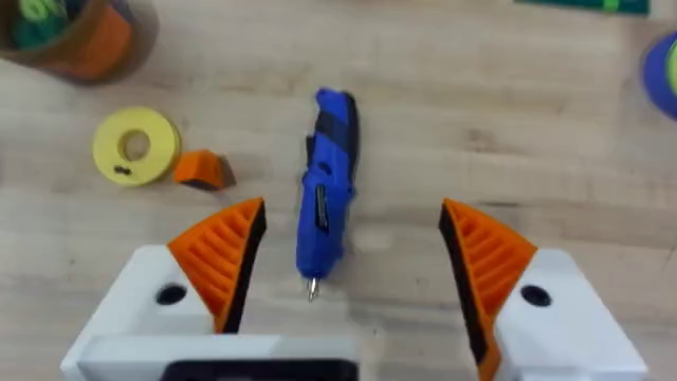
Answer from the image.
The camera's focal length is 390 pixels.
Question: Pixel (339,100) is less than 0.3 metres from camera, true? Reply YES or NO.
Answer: NO

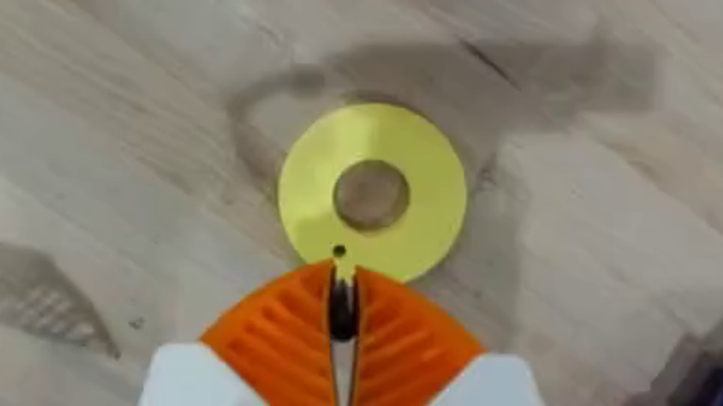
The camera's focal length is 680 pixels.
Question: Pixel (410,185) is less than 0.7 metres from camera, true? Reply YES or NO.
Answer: YES

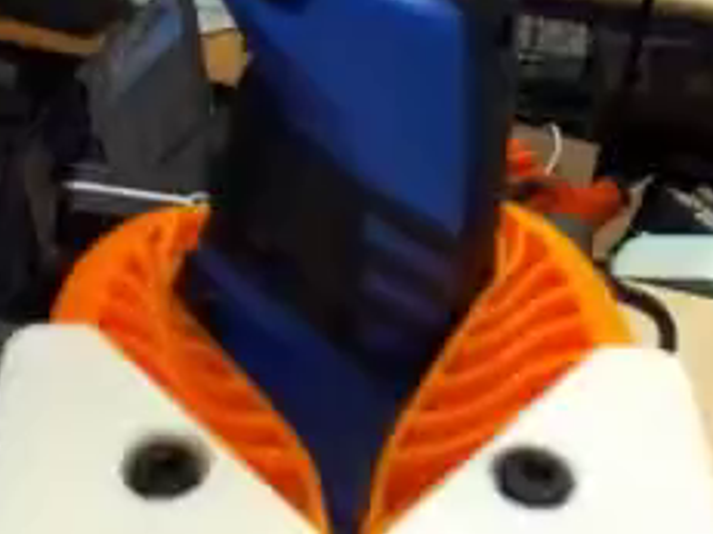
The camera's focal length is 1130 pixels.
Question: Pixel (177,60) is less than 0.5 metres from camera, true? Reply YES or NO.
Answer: NO

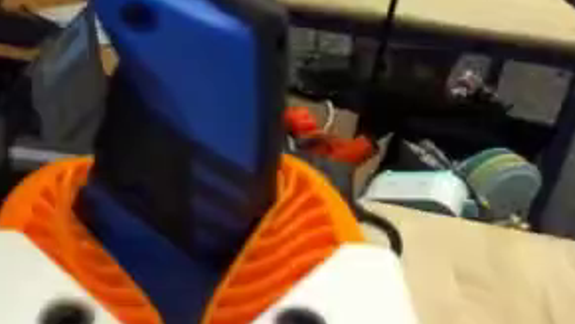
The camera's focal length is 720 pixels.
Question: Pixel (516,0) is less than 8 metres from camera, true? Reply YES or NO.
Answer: YES

